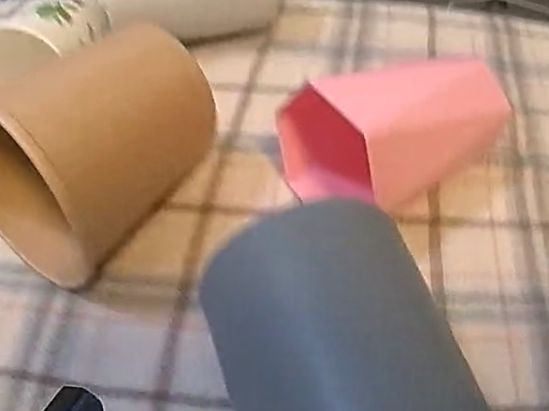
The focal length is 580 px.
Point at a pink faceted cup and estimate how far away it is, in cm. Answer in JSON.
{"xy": [401, 131], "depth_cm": 21.5}
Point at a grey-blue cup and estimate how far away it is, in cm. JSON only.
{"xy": [353, 389], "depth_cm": 13.7}
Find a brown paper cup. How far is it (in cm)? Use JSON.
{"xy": [82, 146], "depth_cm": 18.1}
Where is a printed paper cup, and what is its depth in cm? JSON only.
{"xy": [32, 37], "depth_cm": 23.2}
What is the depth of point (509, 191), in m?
0.28
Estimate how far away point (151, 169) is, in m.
0.21
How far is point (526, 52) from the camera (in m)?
0.36
